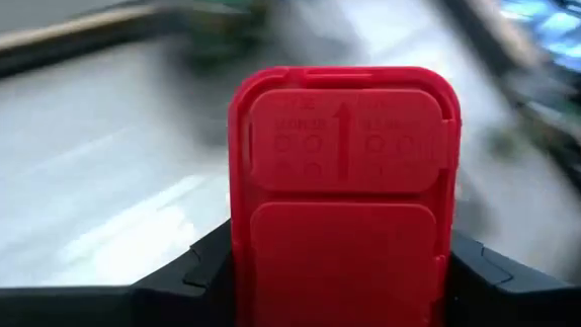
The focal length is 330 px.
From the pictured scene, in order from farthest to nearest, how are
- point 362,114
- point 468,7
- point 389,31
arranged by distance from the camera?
point 468,7, point 389,31, point 362,114

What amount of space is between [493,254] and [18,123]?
1.260 ft

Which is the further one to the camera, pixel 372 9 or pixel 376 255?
pixel 372 9

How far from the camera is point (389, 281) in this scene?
66 millimetres

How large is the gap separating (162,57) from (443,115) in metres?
0.374

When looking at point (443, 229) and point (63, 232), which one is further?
point (63, 232)

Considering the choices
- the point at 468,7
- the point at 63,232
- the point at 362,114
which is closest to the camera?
the point at 362,114

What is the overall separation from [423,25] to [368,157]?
0.588 meters

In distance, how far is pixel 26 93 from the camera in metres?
0.316

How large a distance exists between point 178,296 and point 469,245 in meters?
0.063

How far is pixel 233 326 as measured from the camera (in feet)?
0.233

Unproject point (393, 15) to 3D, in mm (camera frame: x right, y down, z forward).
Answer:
(170, -244, 539)

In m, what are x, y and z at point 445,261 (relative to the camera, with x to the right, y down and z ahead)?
(0.033, 0.021, 0.069)

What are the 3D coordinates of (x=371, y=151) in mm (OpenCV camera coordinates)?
(15, -2, 62)

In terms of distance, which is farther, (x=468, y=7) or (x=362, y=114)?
(x=468, y=7)

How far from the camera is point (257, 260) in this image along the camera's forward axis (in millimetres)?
67

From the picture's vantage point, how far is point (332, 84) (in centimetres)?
6.2

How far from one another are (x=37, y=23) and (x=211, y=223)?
10.65 inches

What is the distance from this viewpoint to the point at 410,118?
61 millimetres

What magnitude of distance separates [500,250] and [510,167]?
0.144 m

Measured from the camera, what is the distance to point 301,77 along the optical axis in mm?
63

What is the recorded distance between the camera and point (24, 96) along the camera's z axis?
314mm

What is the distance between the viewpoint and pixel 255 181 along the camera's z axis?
64mm
